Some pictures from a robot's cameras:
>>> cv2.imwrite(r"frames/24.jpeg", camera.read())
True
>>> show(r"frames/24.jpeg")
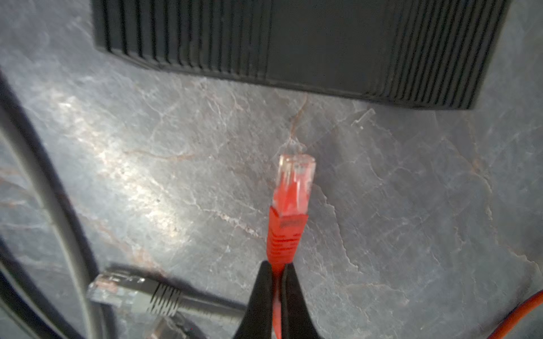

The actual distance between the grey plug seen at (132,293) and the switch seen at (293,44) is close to 133 mm.
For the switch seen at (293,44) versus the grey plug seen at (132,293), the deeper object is the grey plug.
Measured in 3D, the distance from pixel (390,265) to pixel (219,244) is 119 mm.
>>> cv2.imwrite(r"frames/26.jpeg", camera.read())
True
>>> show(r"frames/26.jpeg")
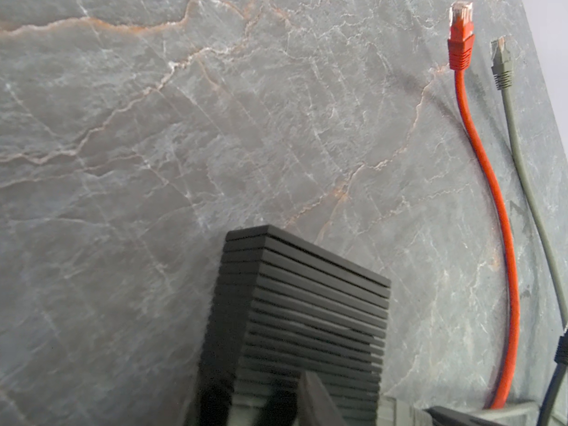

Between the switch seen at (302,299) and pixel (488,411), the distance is 202 mm.
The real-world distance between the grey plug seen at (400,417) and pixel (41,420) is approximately 130 mm.
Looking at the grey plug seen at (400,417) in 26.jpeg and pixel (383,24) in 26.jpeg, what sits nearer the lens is the grey plug seen at (400,417) in 26.jpeg.
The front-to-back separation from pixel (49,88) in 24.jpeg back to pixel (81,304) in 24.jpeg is 21 mm.
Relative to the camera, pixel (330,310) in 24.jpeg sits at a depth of 137 mm.
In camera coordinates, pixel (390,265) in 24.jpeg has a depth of 135 mm.
